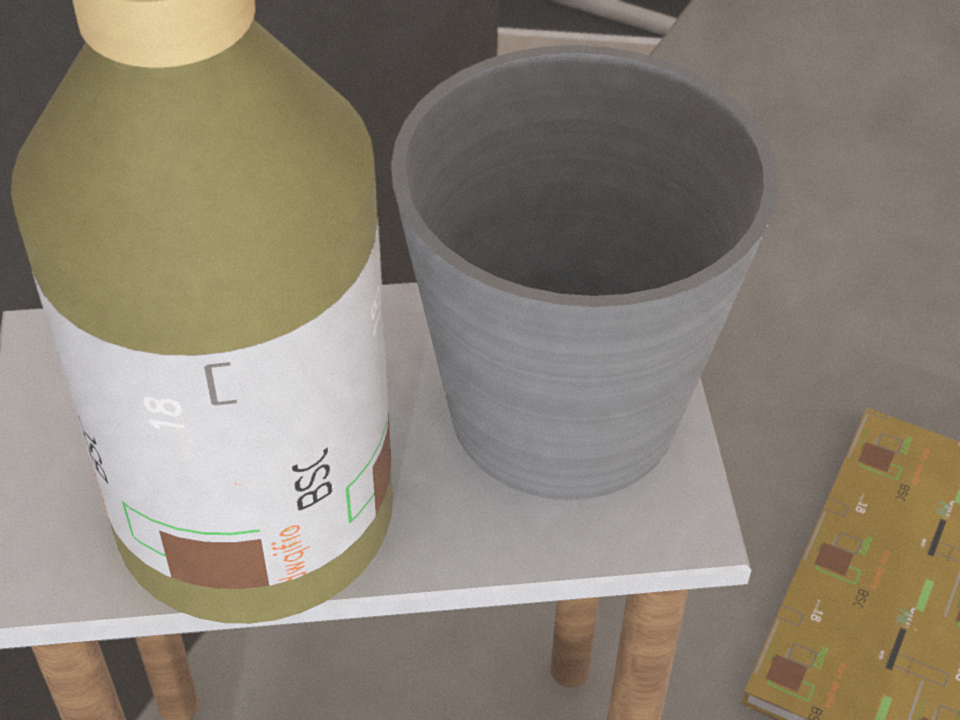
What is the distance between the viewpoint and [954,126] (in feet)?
2.566

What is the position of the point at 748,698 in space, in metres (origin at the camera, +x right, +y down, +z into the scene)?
(0.100, 0.126, 0.563)

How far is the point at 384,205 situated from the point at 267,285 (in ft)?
2.652

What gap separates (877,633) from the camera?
0.575m

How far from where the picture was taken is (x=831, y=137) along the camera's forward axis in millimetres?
775

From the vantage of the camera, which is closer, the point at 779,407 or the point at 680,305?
the point at 680,305

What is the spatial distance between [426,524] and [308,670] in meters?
0.228

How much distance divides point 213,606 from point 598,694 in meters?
0.258

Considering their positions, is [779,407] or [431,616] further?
[779,407]

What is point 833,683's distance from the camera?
56.1cm

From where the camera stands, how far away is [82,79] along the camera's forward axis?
0.261 m

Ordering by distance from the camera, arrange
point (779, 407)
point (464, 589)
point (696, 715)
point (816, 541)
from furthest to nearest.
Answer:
point (779, 407), point (816, 541), point (696, 715), point (464, 589)

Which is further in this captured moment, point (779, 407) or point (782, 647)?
point (779, 407)

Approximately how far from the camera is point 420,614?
589 millimetres

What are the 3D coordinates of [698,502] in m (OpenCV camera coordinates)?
(0.054, 0.035, 0.371)

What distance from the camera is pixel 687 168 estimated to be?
0.357 meters

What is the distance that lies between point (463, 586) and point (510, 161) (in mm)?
103

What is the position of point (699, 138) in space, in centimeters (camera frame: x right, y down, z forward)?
(5.1, -5.1, 35.0)

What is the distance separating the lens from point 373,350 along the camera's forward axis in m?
0.311

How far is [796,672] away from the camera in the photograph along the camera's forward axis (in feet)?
1.849

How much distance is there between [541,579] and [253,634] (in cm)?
25.5

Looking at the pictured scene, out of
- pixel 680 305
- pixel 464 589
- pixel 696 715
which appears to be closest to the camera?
pixel 680 305
